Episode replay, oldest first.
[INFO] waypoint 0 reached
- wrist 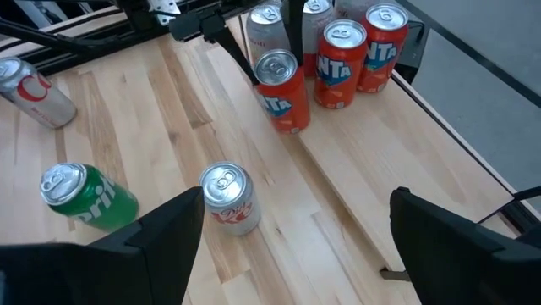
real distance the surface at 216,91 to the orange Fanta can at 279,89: 24 cm
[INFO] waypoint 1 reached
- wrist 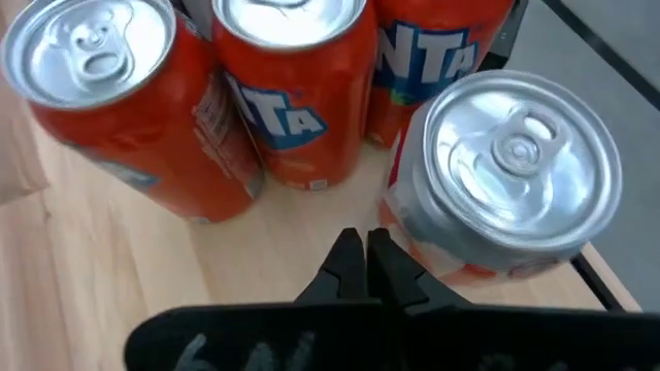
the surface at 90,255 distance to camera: 25 cm
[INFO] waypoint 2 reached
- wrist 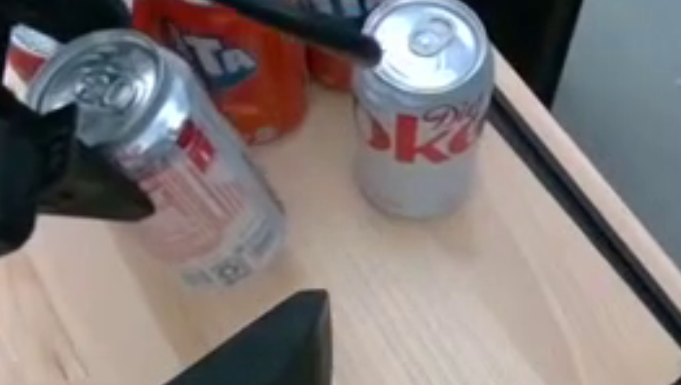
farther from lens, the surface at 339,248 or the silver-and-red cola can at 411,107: The surface at 339,248
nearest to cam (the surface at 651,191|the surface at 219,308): The surface at 219,308
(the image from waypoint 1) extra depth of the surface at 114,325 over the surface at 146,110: 12 cm
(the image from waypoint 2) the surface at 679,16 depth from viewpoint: 159 cm
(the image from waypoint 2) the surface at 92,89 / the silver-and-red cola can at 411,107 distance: 14 cm
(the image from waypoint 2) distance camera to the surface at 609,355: 42 cm
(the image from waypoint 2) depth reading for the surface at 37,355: 49 cm
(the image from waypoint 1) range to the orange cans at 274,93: 12 cm
